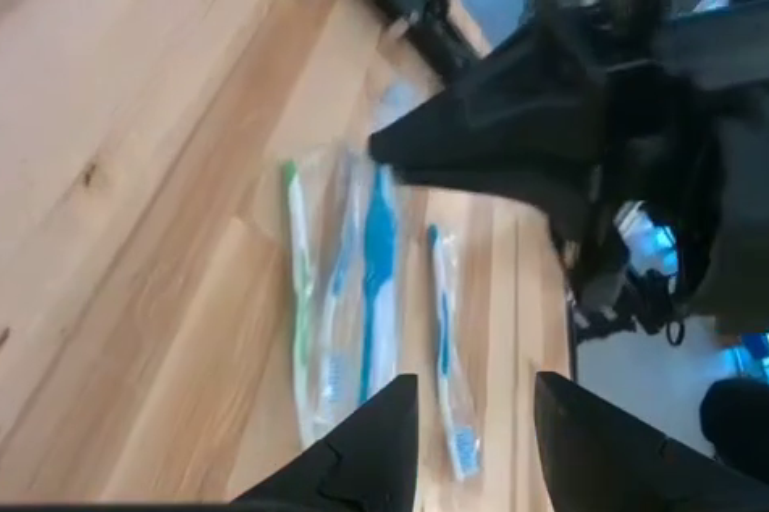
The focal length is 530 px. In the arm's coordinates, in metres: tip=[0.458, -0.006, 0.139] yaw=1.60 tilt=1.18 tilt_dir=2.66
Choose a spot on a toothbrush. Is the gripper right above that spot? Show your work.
Toothbrush: at (454, 396)
Spot straight below the gripper: (155, 496)
Error right in the image ≈ 0.178 m
Error up in the image ≈ 0.097 m
Image right, in the arm's axes = (cos(yaw), sin(yaw)) = (cos(1.60), sin(1.60)) = (-0.029, 1.000)
Image up, in the arm's axes = (-sin(yaw), cos(yaw)) = (-1.000, -0.029)
Move = error right · image right + error up · image up = 0.178 · (-0.029, 1.000) + 0.097 · (-1.000, -0.029) = (-0.102, 0.175) m
Goal = tip + move = (0.458, -0.006) + (-0.102, 0.175) = (0.356, 0.169) m
Distance to move = √((-0.102)² + 0.175²) = 0.203 m
Lined up (within 0.02 m)? 0.203 ≥ 0.02, so no
